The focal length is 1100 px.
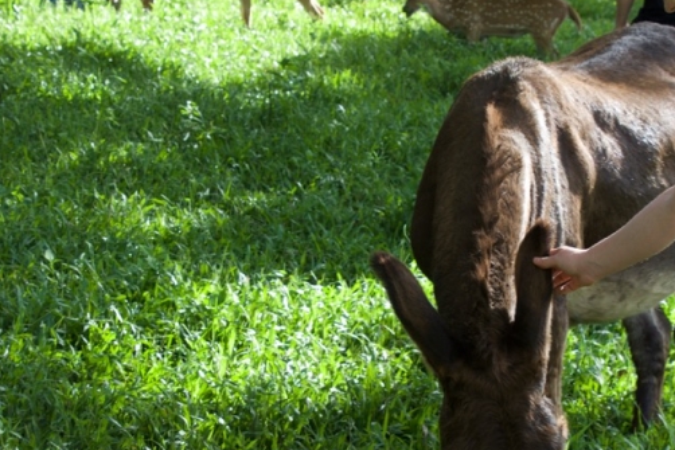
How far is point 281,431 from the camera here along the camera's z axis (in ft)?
14.4

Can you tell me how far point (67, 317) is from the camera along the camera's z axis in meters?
5.13

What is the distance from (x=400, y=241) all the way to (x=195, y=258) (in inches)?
46.5

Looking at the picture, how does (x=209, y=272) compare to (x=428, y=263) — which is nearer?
(x=428, y=263)

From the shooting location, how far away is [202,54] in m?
9.46

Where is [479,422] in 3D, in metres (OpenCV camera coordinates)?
(0.38, 0.53, 2.94)

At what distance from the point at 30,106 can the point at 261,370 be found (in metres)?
3.79

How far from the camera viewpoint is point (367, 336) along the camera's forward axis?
207 inches

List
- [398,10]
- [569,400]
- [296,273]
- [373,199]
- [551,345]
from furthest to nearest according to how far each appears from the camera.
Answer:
[398,10] → [373,199] → [296,273] → [569,400] → [551,345]

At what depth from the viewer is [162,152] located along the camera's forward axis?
7.22m

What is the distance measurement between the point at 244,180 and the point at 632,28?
272 cm

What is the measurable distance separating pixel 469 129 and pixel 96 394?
1.92 metres

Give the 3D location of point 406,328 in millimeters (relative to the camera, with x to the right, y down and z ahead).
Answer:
(190, 284, 3010)

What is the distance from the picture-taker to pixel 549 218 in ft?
11.9

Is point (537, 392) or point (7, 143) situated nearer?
point (537, 392)

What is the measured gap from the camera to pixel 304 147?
7527 millimetres

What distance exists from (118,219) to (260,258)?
87cm

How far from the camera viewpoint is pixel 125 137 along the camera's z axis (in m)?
7.51

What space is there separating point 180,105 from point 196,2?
4215mm

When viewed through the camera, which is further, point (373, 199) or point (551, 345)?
point (373, 199)

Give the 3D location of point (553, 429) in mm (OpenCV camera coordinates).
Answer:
(591, 560, 2974)

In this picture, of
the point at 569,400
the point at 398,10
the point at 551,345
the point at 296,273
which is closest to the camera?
the point at 551,345

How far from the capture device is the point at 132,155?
715cm
